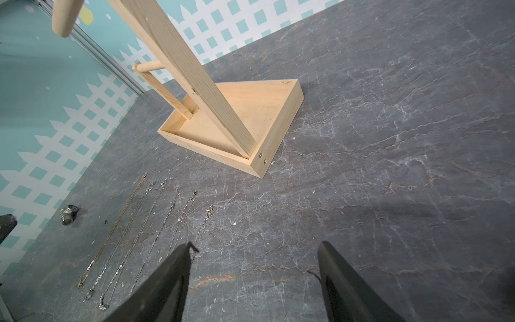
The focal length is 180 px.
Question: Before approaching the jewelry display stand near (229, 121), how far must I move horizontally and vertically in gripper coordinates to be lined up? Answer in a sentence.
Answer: The in-plane displacement from the gripper axis to the jewelry display stand near (229, 121) amounts to 1.1 inches to the left and 1.2 inches up.

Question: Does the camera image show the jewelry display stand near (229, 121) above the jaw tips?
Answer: Yes.

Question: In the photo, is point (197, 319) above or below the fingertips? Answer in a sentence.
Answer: Point (197, 319) appears below the fingertips in the photo.

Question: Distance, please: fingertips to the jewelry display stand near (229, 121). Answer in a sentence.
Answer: From the end effector fingertips to the jewelry display stand it is 5.5 inches.

